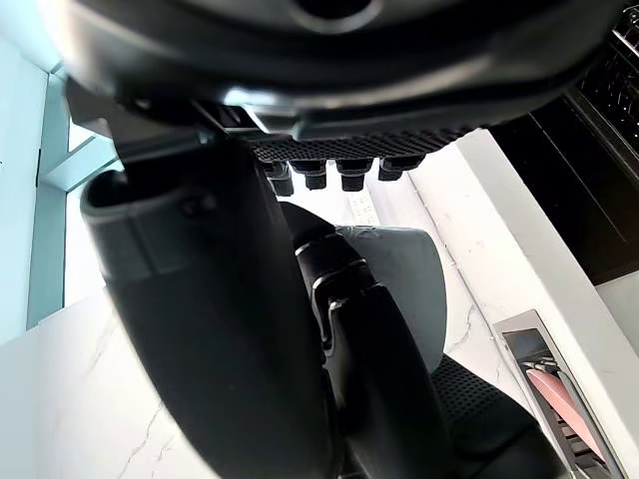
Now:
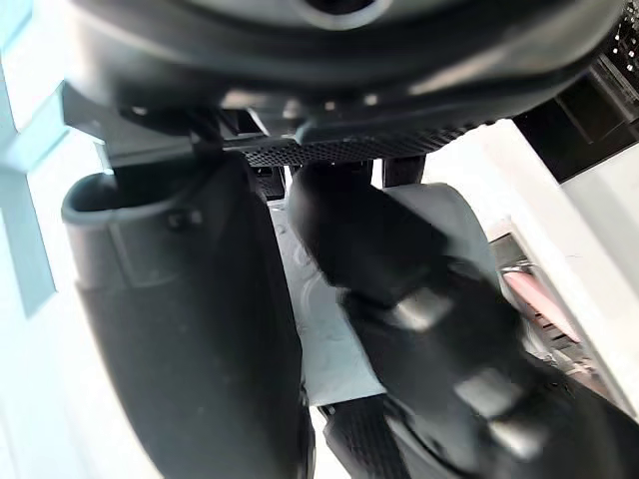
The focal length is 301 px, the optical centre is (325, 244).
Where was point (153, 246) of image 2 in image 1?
moved
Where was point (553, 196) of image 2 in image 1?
[586, 298]
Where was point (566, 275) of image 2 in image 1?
[597, 390]
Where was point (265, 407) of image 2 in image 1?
on the gripper
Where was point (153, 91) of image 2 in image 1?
on the gripper
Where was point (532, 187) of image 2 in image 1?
[562, 284]
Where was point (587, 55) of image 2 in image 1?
on the gripper
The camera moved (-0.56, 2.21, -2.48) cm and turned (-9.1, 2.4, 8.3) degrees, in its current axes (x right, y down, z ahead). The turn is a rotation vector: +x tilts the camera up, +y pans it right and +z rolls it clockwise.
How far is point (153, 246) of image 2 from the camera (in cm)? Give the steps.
In image 1: it moved, so can't triangulate
Depth ≈ 4.7 cm
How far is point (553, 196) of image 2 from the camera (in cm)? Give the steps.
In image 1: (586, 298)
Lens distortion: small
With the camera's turn undone = (586, 298) rotated by (9.1, -2.4, -8.3) degrees = (565, 213)
Parallax in y = 213 − 196 = 17 px
Pixels from centre = 213 − 244 = -31 px
Depth = (focal length × move down − pixels from centre × move ahead) / parallax = (301 × 2.21 − (-31) × (-2.48)) / 17 = (665.21 − 76.88) / 17 = 588.33 / 17 = 34.6 cm
